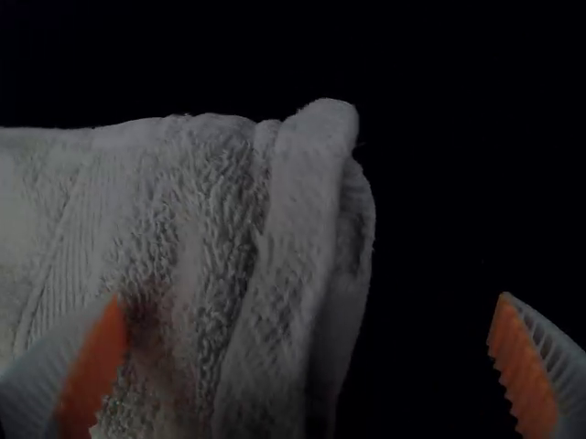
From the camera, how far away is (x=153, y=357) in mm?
128

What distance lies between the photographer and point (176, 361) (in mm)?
125

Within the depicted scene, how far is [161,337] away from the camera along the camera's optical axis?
0.128 meters

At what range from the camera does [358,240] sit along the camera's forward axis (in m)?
0.127

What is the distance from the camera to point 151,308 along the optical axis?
13.0 centimetres

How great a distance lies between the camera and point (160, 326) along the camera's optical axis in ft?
0.421

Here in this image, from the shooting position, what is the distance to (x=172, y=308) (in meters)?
0.128

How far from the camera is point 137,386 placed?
0.127 metres

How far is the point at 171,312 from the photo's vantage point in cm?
12.8

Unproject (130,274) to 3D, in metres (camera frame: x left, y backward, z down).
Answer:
(0.047, -0.133, 0.013)
